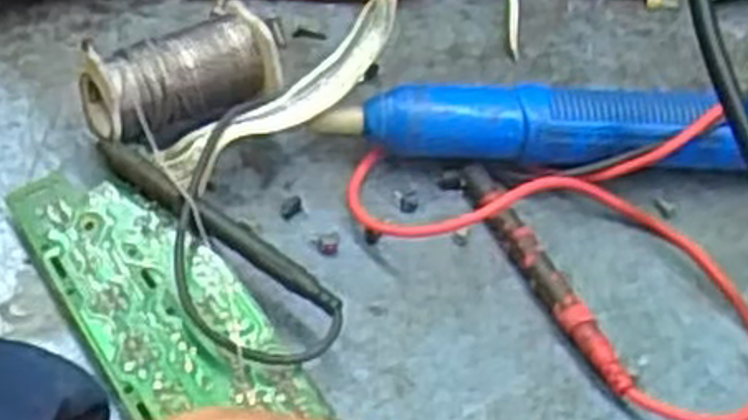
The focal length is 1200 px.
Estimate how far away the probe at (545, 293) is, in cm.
39.8
